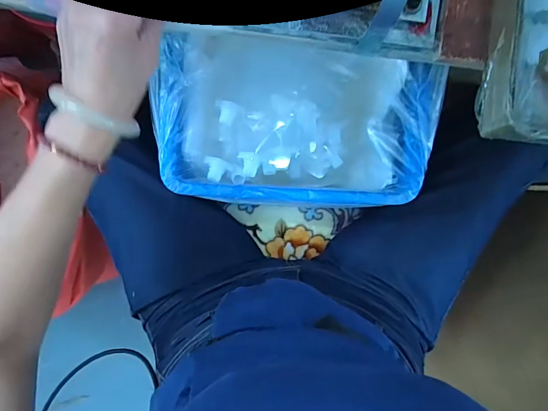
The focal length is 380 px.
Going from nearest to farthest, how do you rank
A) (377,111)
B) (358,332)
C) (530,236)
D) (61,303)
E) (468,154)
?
(358,332) < (468,154) < (377,111) < (530,236) < (61,303)

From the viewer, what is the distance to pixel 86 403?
1058 mm

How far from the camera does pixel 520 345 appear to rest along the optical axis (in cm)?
59.6

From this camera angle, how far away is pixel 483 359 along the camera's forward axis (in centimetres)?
65.5

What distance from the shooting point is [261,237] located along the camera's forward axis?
59.7cm

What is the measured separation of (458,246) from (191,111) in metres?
0.40

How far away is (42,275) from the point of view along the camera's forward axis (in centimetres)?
29.3

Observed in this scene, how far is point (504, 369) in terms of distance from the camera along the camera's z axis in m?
0.61

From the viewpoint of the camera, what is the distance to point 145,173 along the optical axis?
0.52 metres

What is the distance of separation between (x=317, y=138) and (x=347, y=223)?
0.469 feet

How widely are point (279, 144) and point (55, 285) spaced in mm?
329

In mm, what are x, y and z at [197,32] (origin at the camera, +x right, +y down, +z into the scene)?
(-109, -244, 532)

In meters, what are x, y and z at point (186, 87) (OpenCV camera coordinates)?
(-0.120, -0.161, 0.514)

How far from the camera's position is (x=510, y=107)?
0.33 m

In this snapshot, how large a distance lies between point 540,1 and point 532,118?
0.333 ft

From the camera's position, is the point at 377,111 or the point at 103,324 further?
the point at 103,324

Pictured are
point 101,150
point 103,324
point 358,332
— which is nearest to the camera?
point 101,150

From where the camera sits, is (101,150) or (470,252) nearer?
(101,150)

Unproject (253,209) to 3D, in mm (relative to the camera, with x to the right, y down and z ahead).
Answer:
(-33, 7, 606)

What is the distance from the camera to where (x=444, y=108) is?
20.74 inches

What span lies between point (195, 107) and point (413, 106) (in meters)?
0.30

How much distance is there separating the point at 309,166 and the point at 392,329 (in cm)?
28.3

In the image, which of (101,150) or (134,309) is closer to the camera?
(101,150)
